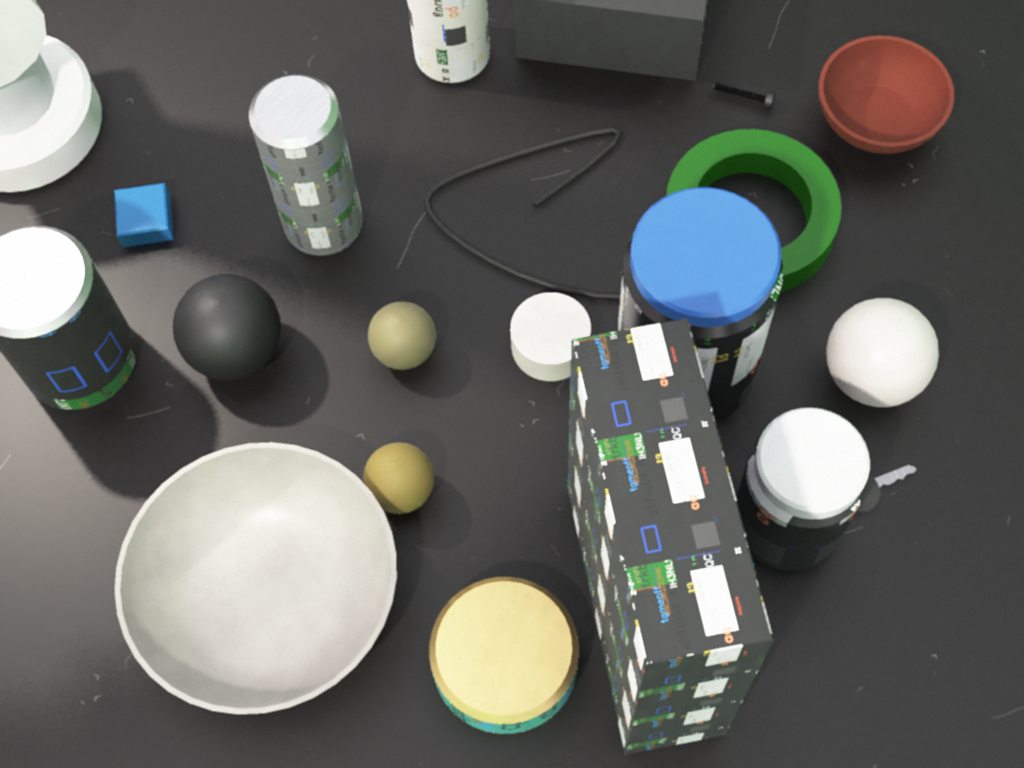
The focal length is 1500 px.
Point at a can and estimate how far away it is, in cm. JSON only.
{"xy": [61, 320], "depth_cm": 86.1}
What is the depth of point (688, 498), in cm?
70.1
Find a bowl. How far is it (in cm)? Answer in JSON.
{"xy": [255, 578], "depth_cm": 90.2}
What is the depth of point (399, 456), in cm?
89.2
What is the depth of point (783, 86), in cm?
104.6
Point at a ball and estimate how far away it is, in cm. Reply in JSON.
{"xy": [399, 477], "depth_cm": 88.7}
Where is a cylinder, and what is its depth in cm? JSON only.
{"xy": [547, 334], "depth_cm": 94.2}
